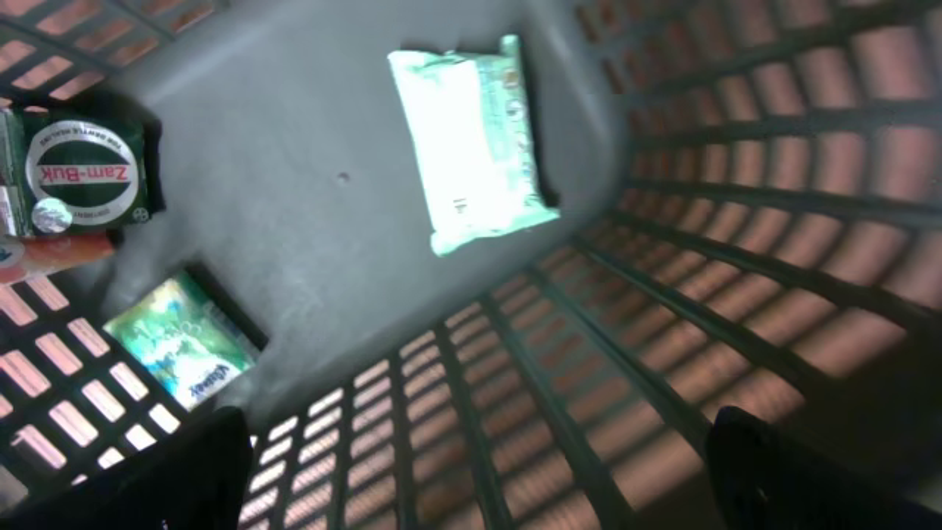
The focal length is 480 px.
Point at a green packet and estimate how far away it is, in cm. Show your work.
Position in the image: (183, 345)
Opposite edges: (144, 299), (224, 385)
Apparent size = √((224 - 144)² + (385 - 299)²) = 117 px
Real size ≈ 7.1 cm
Depth = focal length × real size / apparent size = 480 × 7.1 / 117 = 29.1 cm
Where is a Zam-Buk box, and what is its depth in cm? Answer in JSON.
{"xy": [80, 177], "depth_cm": 25.5}
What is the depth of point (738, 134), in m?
0.23
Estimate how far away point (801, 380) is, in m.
0.15
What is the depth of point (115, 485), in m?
0.07
